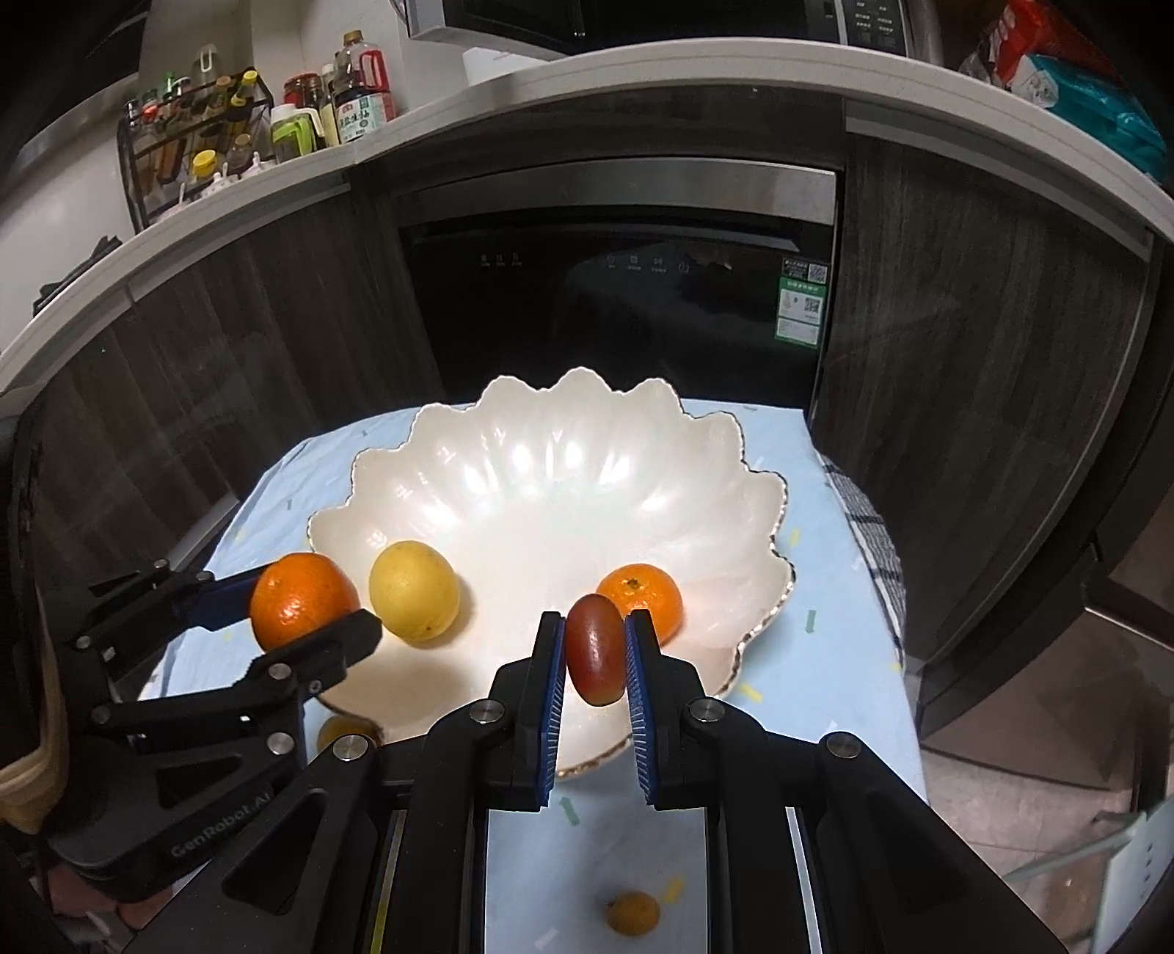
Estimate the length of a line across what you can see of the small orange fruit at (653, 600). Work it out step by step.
Physical span ≈ 4.4 cm
Edges: (614, 571), (682, 622)
Span in pixels = √((682 − 614)² + (622 − 571)²) = 85 px
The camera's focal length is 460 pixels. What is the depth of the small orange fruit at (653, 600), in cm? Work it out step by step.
Depth = focal length × physical span ÷ span in pixels = 460 × 4.4 ÷ 85 = 23.8 cm
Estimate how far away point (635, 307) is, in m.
0.462
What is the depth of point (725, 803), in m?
0.051
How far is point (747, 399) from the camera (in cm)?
46.6
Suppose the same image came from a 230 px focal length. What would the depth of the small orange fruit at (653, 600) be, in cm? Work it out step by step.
Depth = focal length × physical span ÷ span in pixels = 230 × 4.4 ÷ 85 = 11.9 cm
